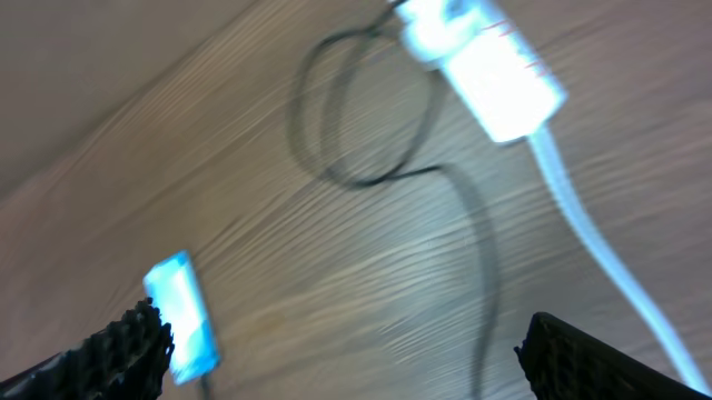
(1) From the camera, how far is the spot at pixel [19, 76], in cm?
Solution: 45.1 centimetres
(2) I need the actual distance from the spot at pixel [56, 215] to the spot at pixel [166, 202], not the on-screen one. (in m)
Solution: 0.247 metres
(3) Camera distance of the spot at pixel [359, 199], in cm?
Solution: 41.5 centimetres
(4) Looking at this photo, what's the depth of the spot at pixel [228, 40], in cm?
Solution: 49.7 centimetres
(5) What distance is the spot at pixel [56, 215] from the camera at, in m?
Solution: 0.603 metres
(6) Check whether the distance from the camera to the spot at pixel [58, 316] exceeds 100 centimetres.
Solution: no
